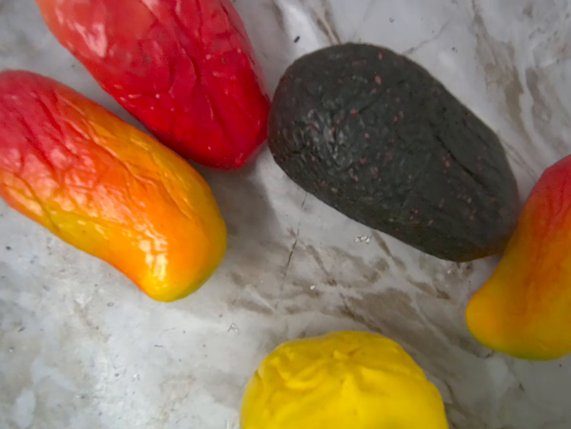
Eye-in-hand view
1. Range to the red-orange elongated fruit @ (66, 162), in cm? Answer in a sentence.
Relative to the camera, the red-orange elongated fruit @ (66, 162) sits at a depth of 9.3 cm.
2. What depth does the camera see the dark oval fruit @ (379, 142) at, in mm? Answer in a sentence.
The camera sees the dark oval fruit @ (379, 142) at a depth of 99 mm.
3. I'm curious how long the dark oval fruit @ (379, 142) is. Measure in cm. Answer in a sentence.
Lengthwise, the dark oval fruit @ (379, 142) comes in at around 8.5 cm.
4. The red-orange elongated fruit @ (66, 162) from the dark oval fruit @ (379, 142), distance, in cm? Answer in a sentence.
The straight-line distance between the red-orange elongated fruit @ (66, 162) and the dark oval fruit @ (379, 142) is 8.4 cm.
